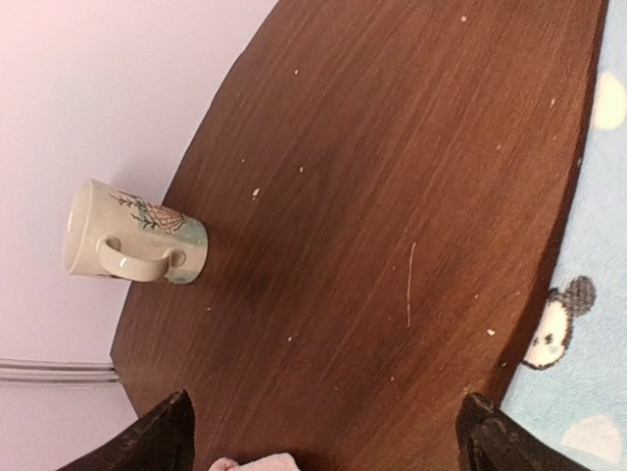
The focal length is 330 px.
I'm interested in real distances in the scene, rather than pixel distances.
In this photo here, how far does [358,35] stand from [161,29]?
0.774 ft

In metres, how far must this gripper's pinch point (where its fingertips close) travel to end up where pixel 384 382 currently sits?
0.128

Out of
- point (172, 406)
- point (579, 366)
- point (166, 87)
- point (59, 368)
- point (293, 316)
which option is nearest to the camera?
point (172, 406)

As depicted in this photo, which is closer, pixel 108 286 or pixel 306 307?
pixel 306 307

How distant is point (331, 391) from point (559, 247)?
18.3cm

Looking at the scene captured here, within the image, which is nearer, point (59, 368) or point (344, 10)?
point (344, 10)

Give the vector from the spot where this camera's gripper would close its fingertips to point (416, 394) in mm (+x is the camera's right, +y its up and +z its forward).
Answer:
(60, -44, 101)

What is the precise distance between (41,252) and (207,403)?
0.290 m

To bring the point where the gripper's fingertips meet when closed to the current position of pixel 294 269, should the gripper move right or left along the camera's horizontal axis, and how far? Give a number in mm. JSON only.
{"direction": "left", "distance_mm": 24}

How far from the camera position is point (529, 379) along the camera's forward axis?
5.84 inches

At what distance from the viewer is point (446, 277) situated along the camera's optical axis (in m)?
0.199

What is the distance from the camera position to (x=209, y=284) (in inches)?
12.86

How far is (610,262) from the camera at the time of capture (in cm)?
13.5

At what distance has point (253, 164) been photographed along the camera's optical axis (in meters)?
0.322

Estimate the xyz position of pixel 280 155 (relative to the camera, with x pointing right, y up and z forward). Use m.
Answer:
(-0.039, 0.085, 0.303)

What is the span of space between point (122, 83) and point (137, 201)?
6.54 inches

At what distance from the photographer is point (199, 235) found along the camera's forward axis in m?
0.331

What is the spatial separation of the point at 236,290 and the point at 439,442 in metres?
0.216

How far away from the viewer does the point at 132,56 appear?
0.301 m

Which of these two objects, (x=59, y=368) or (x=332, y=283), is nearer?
(x=332, y=283)

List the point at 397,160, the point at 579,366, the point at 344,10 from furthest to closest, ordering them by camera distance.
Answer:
1. the point at 344,10
2. the point at 397,160
3. the point at 579,366

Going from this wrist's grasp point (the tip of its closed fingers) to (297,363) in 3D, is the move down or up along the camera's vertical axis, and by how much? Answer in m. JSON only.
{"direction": "down", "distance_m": 0.040}

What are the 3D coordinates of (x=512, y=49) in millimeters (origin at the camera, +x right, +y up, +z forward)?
(146, 150, 194)

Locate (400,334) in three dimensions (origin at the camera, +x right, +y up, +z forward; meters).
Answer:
(0.052, -0.058, 0.209)

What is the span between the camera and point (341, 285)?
24.1cm

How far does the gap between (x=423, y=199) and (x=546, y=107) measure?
11.2 centimetres

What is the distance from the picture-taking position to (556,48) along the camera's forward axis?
0.568 ft
